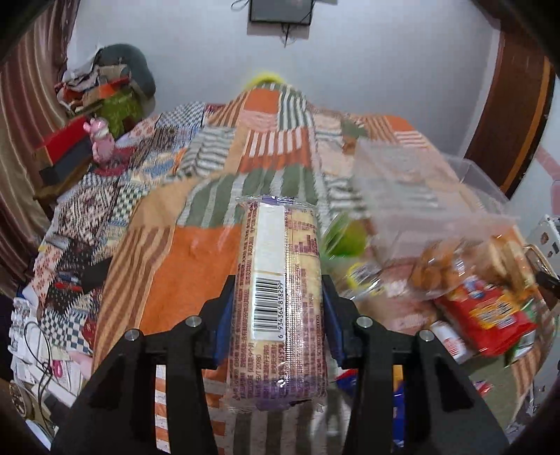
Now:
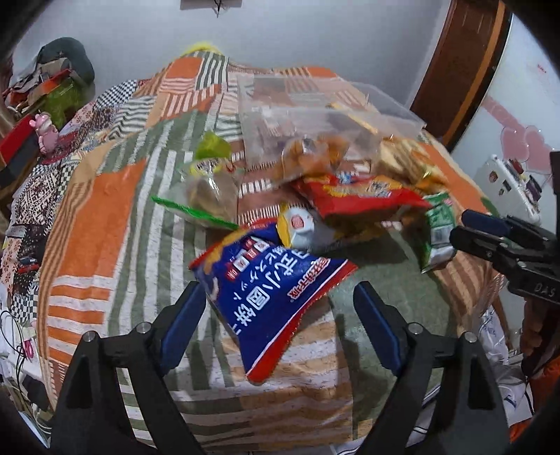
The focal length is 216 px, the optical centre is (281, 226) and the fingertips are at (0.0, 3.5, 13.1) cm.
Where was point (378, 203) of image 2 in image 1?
[509, 335]
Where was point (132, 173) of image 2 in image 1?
[230, 237]
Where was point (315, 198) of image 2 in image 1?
[464, 323]
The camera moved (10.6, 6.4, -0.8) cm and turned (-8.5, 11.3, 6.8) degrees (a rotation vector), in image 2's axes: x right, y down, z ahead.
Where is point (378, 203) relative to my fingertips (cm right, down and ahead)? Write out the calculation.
In image 1: (509, 335)
Lens distortion: too large to triangulate
Depth by eye ≈ 12.8 cm
Right of the camera ≈ 6.2 cm
Down from the camera ≈ -1.5 cm
From the fingertips = (right, down, depth) - fingertips = (6.2, -1.5, 12.8) - (0.0, 3.5, 13.1) = (6.2, -5.0, -0.3) cm
Would the fingertips close on that exact spot? no
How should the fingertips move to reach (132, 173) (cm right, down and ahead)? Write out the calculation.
In image 1: (230, 237)
Lens distortion: too large to triangulate
Depth by eye ≈ 24.9 cm
Right of the camera ≈ -21.4 cm
Down from the camera ≈ -7.7 cm
From the fingertips = (right, down, depth) - fingertips = (-21.4, -7.7, 24.9) - (0.0, 3.5, 13.1) = (-21.4, -11.2, 11.8) cm
Would the fingertips close on that exact spot? no
